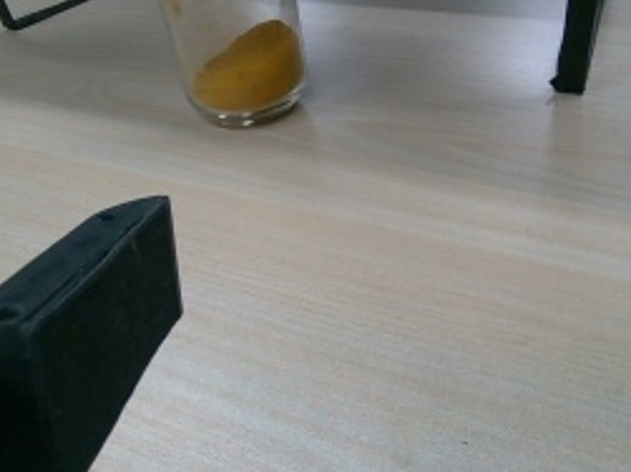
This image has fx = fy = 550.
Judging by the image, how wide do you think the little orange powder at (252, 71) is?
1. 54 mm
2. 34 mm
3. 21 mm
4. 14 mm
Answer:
2
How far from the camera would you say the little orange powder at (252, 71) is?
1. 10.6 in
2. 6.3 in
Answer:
1
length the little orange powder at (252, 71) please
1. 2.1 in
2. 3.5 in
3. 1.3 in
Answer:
1
